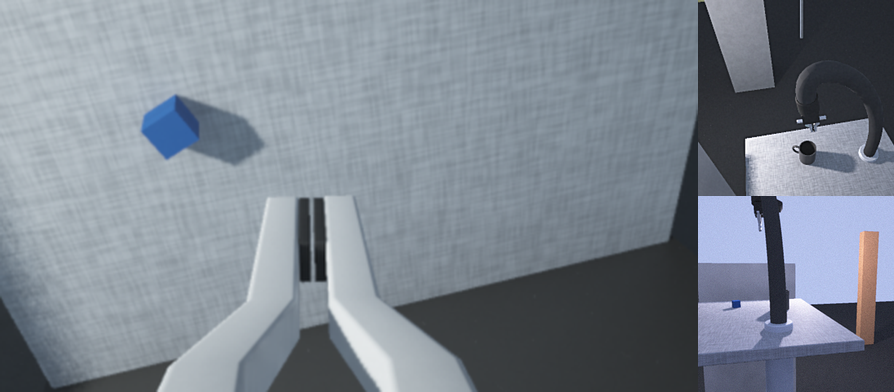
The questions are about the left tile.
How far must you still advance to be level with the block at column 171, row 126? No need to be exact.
30 centimeters
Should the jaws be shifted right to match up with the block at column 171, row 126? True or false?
False
